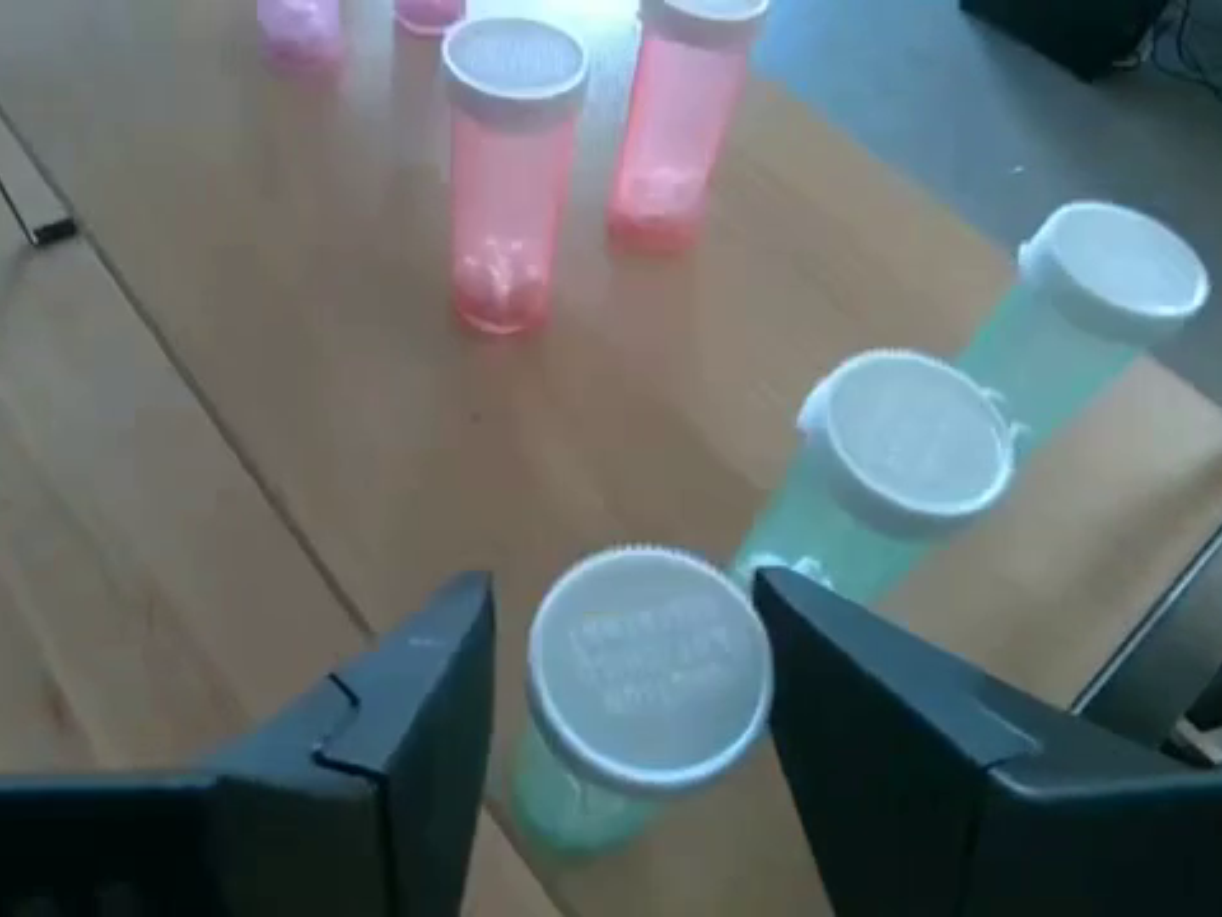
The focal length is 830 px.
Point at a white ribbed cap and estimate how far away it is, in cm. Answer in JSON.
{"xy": [510, 59], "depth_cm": 14.4}
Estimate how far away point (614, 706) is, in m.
0.08
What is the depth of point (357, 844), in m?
0.05
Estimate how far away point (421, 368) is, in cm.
18.2
